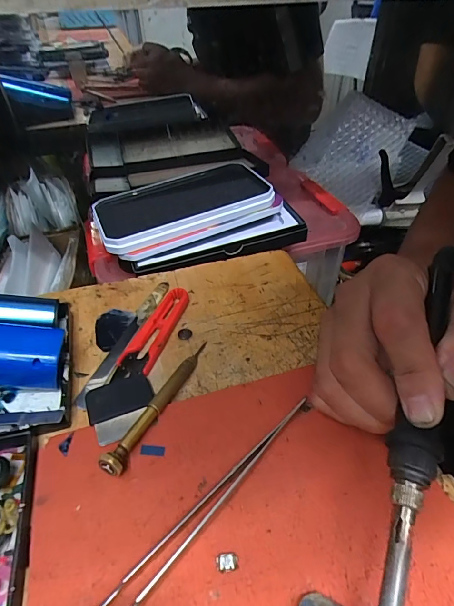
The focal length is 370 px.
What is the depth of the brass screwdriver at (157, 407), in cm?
23.0
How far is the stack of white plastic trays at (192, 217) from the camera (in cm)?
40.1
